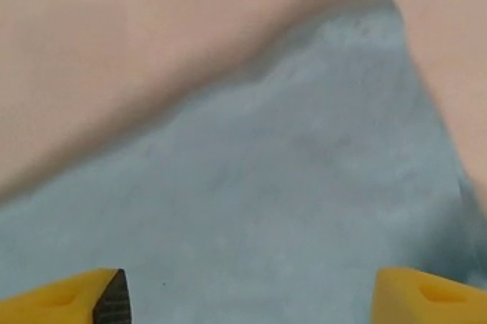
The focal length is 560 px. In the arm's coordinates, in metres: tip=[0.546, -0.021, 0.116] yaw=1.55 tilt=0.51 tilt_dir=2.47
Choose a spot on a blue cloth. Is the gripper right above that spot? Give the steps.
Blue cloth: pixel (306, 174)
Where the gripper would land: (159, 186)
Error right in the picture ≈ 0.050 m
Error up in the picture ≈ 0.000 m
Picture right, in the arm's axes = (cos(yaw), sin(yaw)) = (cos(1.55), sin(1.55)) = (0.021, 1.000)
Picture up, in the arm's axes = (-sin(yaw), cos(yaw)) = (-1.000, 0.021)
Move = error right · picture right + error up · picture up = 0.050 · (0.021, 1.000) + 0.000 · (-1.000, 0.021) = (0.001, 0.050) m
New position = tip + move = (0.546, -0.021) + (0.001, 0.050) = (0.547, 0.029) m
Length of the move = √(0.001² + 0.050²) = 0.050 m
Lined up (within 0.02 m)? 0.050 ≥ 0.02, so no
